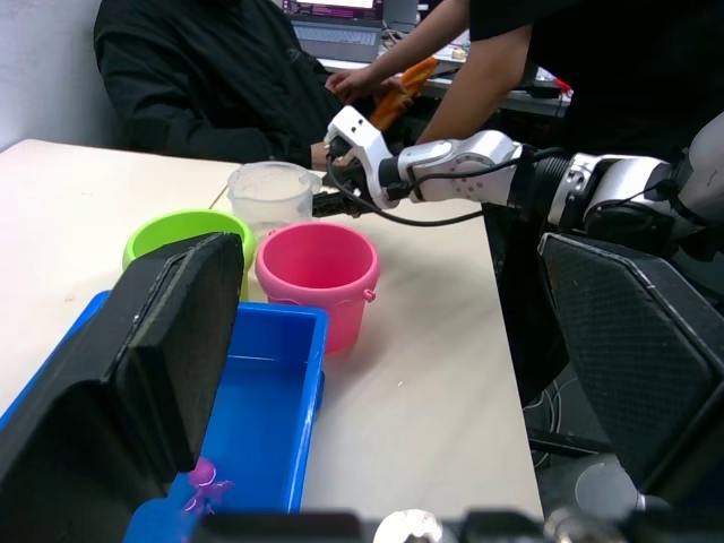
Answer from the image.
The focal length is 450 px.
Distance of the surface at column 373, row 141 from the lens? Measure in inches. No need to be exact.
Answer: about 19 in
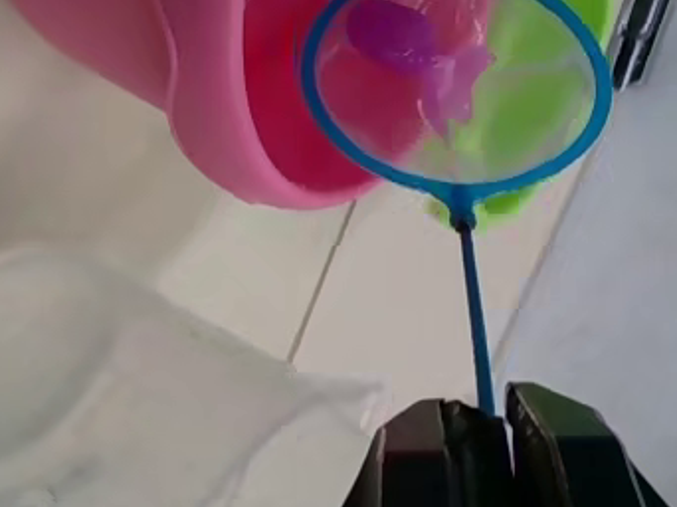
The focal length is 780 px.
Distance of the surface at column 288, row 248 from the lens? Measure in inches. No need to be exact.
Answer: about 14 in
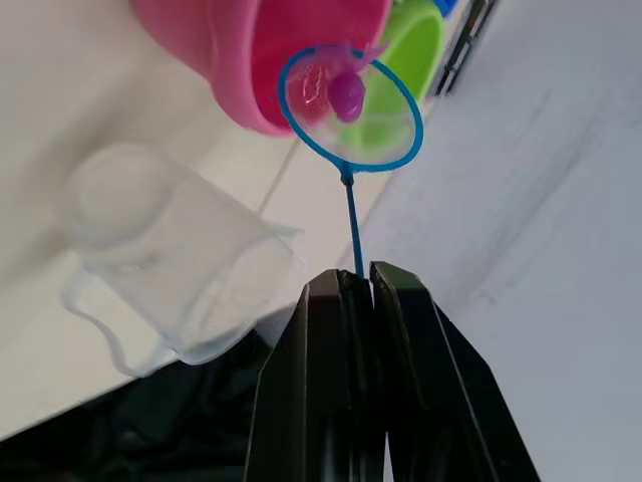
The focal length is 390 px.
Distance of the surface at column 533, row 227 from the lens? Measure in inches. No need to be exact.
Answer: about 26 in
